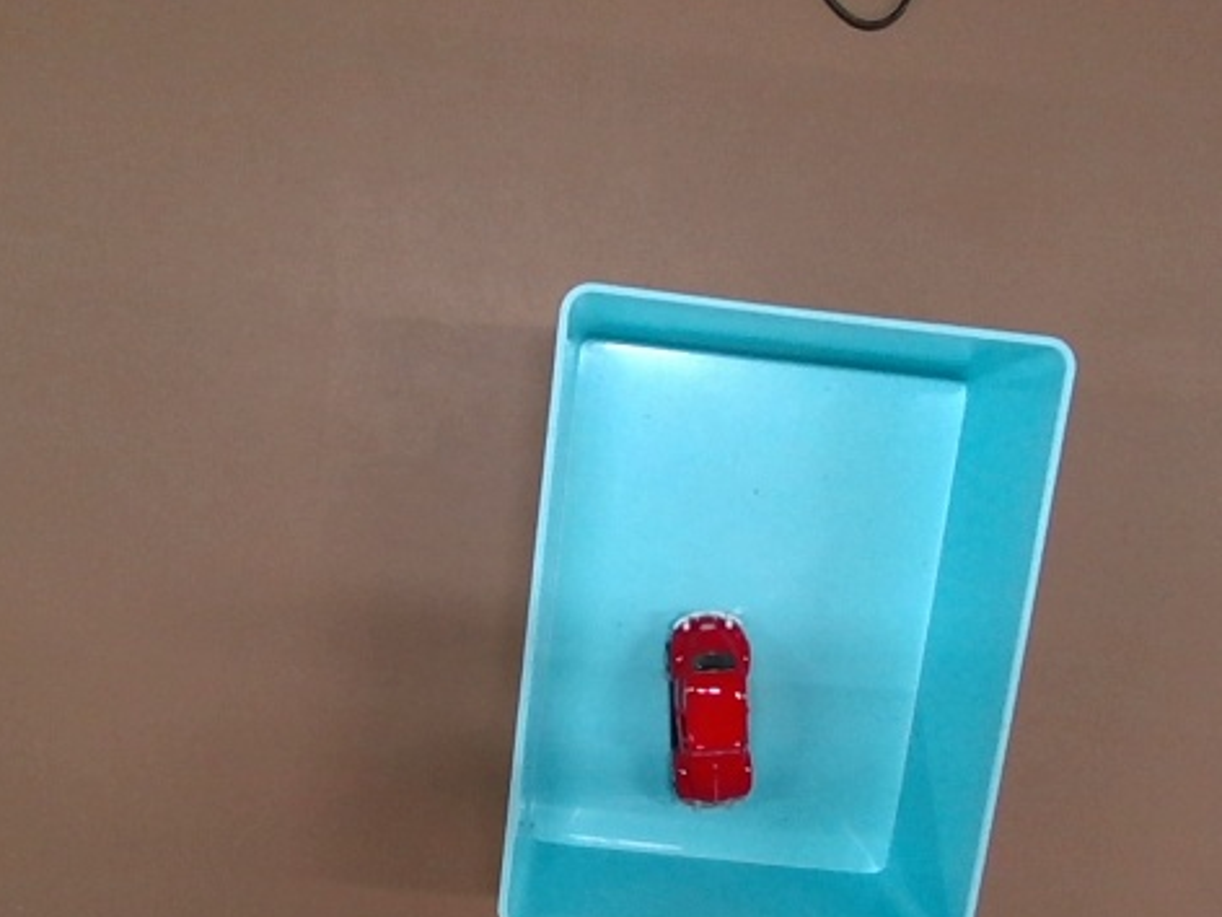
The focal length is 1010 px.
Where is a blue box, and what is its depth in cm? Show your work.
Location: (832, 480)
Edge pixels: (531, 606), (1017, 663)
Span in the image = √((1017 - 531)² + (663 - 606)²) = 489 px
Actual span ≈ 25.7 cm
Distance from the camera = focal length × actual span / span in the image = 1010 × 25.7 / 489 = 53.1 cm
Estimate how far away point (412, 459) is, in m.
0.565
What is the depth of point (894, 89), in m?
0.535
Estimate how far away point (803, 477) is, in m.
0.567
